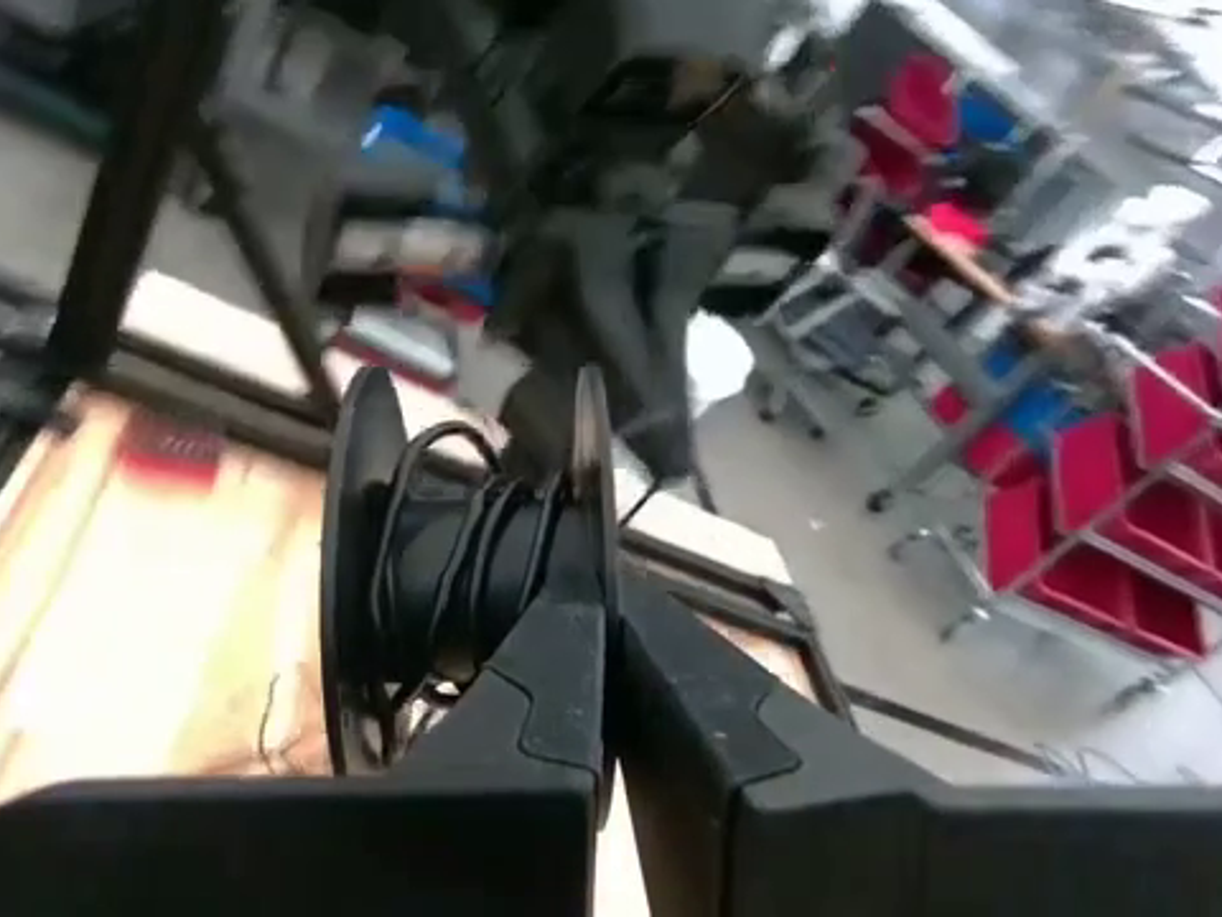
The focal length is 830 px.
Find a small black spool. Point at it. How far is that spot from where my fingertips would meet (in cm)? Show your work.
Where the fingertips would meet: at (608, 603), depth ≈ 10.9 cm
Small black spool: at (441, 548), depth ≈ 12.1 cm
Forward = object depth − fingertip depth = 12.1 − 10.9 = 1.2 cm
Right of the fingertips ≈ -2.3 cm
Down from the fingertips ≈ -0.6 cm
Distance = √(forward² + right² + down²) = √(1.2² + (-2.3)² + (-0.6)²) = 2.7 cm
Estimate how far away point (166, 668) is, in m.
0.479
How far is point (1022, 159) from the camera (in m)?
4.330
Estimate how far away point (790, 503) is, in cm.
314.2
